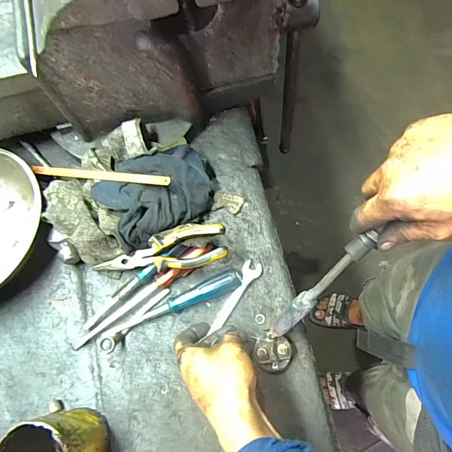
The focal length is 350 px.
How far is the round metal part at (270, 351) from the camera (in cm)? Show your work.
Edges: (272, 333), (272, 374)
Actual size parallel to the image plane ≈ 5.3 cm
Apparent size = 374 - 333 = 41 px
Distance = focal length · actual size / apparent size = 350 · 5.3 / 41 = 45.2 cm
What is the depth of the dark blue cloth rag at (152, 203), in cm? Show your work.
Edges: (108, 210), (207, 162)
Actual size parallel to the image plane ≈ 15.8 cm
Apparent size = √((207 - 108)² + (210 - 162)²) = 110 px
Distance = focal length · actual size / apparent size = 350 · 15.8 / 110 = 50.3 cm
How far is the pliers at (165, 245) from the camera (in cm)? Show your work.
Edges: (107, 270), (218, 222)
Actual size parallel to the image plane ≈ 16.3 cm
Apparent size = √((218 - 107)² + (270 - 222)²) = 121 px
Distance = focal length · actual size / apparent size = 350 · 16.3 / 121 = 47.1 cm
